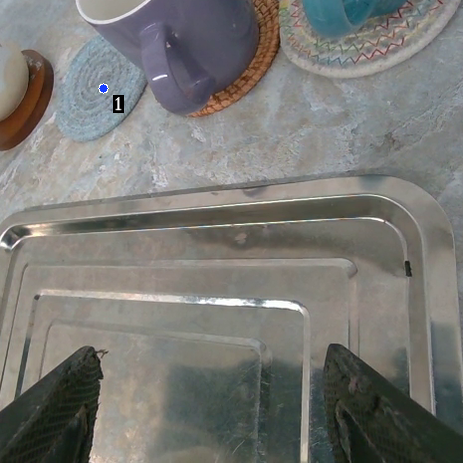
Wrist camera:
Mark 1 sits 29 cm from the gripper's fingertips.
